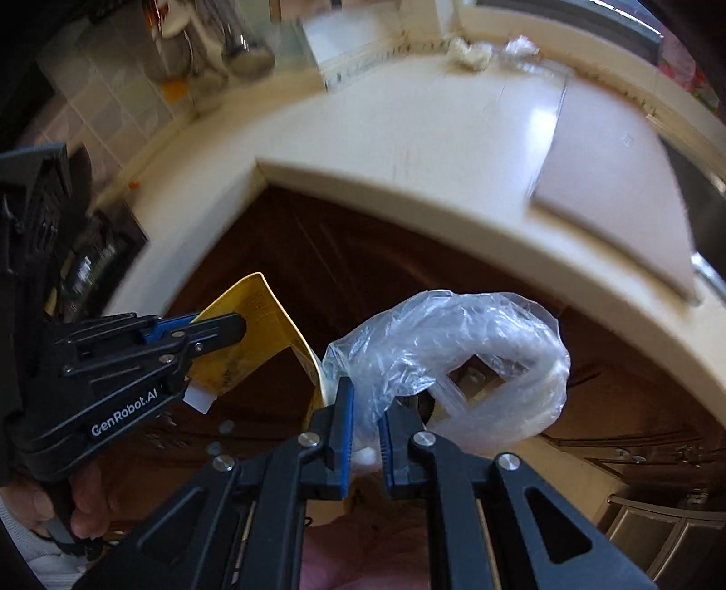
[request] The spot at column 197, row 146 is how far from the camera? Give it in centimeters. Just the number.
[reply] 37.8
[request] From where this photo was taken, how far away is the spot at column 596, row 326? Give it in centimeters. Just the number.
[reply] 15.3
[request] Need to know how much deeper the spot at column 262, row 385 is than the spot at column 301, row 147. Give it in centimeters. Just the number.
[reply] 27.7
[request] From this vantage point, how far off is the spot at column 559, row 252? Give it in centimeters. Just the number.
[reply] 14.3
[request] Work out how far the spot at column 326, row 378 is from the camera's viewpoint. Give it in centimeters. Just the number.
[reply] 12.4
